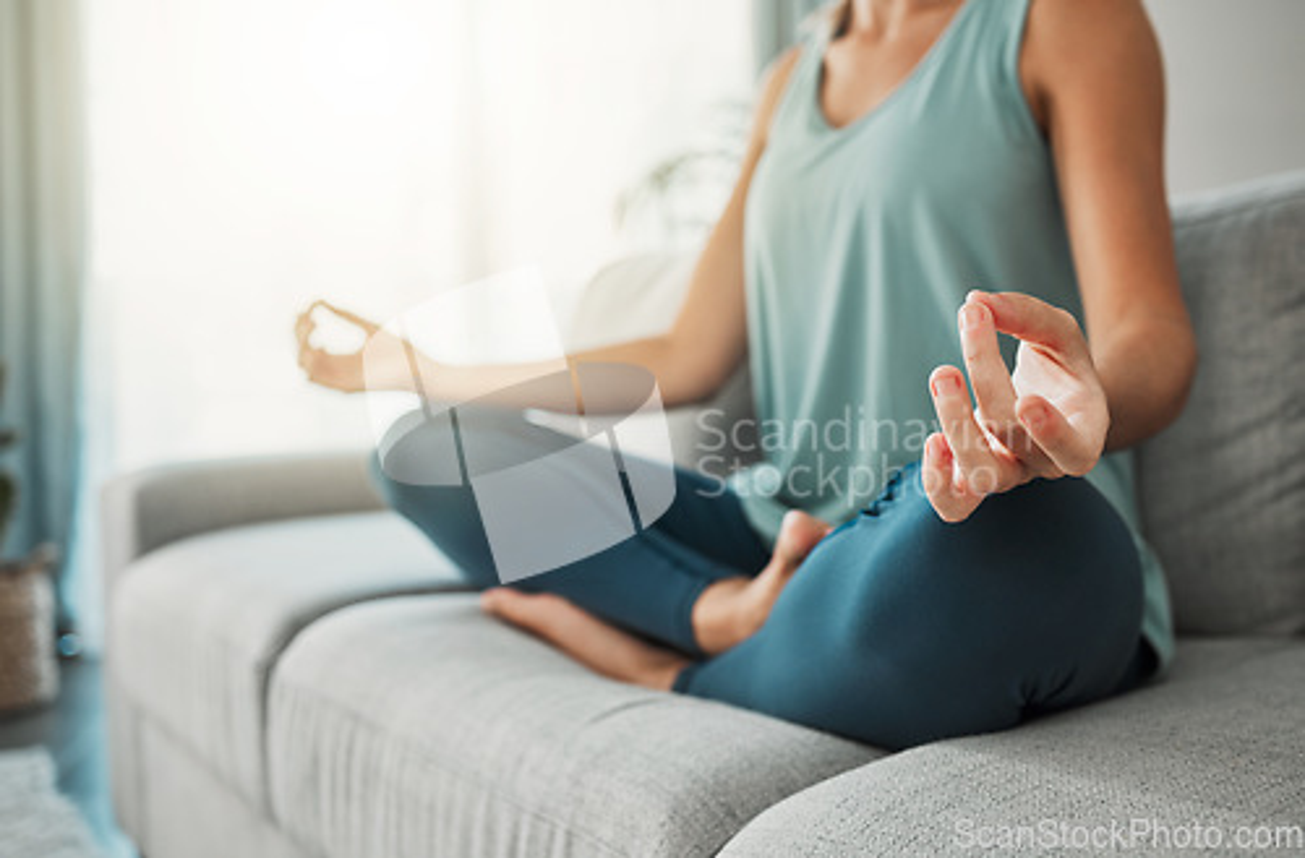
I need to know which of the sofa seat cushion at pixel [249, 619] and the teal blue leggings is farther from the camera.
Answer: sofa seat cushion
